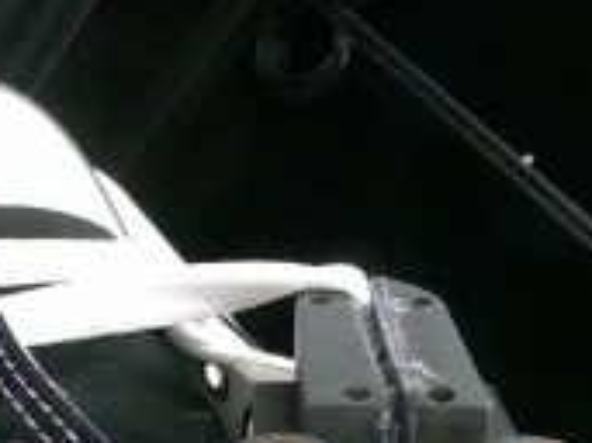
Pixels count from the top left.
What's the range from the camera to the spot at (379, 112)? 1.51 m.
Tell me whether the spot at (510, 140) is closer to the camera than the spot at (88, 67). Yes.
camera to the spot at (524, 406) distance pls 1.30 m.
